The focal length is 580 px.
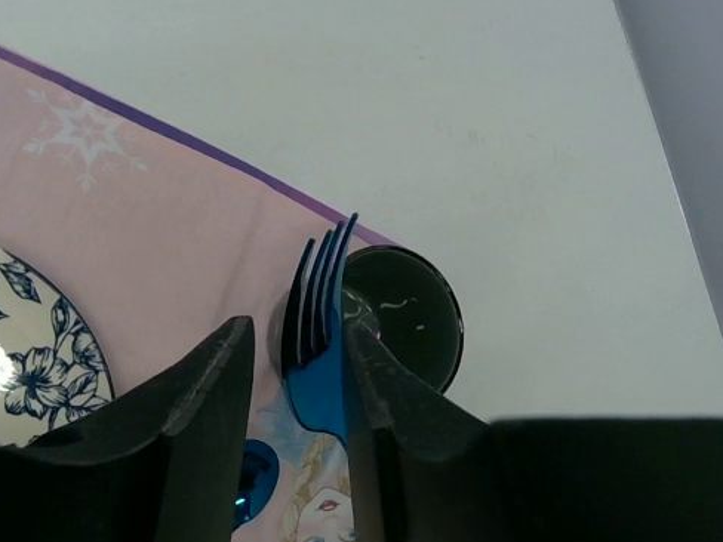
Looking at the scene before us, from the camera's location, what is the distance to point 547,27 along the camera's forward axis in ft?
1.822

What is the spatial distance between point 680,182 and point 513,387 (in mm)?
324

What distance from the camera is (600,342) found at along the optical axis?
19.93 inches

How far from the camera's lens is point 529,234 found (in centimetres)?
49.0

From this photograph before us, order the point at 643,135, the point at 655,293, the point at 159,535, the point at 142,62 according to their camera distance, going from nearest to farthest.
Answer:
the point at 159,535, the point at 142,62, the point at 655,293, the point at 643,135

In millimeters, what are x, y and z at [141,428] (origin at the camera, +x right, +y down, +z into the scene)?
(-30, 21, 76)

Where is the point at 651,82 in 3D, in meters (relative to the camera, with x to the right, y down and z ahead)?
(0.309, -0.202, 0.637)

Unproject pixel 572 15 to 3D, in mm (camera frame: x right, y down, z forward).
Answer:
(206, -251, 578)

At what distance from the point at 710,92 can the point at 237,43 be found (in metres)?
0.498

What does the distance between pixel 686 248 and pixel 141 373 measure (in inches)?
20.81

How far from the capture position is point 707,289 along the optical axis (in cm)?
59.4

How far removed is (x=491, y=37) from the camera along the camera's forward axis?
515mm

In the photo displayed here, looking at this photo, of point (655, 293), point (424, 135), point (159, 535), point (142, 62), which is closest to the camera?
point (159, 535)

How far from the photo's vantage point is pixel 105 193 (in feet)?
1.065

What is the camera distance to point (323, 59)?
1.388 ft

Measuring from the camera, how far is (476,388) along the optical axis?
432mm

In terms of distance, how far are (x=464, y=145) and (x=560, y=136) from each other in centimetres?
11.5

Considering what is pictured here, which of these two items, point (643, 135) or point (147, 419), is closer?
point (147, 419)

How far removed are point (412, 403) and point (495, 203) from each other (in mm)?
407

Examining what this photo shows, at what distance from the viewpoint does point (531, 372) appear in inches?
18.18

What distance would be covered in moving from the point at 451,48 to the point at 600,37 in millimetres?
200

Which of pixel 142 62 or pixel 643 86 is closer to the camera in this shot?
pixel 142 62

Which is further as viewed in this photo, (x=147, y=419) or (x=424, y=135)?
(x=424, y=135)
